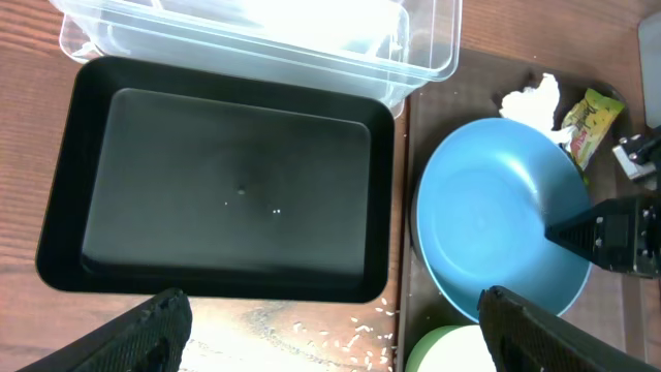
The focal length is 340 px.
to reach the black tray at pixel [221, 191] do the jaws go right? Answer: no
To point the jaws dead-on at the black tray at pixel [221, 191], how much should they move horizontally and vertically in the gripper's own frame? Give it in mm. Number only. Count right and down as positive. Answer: [-102, 68]
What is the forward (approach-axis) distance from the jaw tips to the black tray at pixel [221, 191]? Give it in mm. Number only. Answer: 204
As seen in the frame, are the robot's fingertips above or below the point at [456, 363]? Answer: above
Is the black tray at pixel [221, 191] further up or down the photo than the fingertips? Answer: up
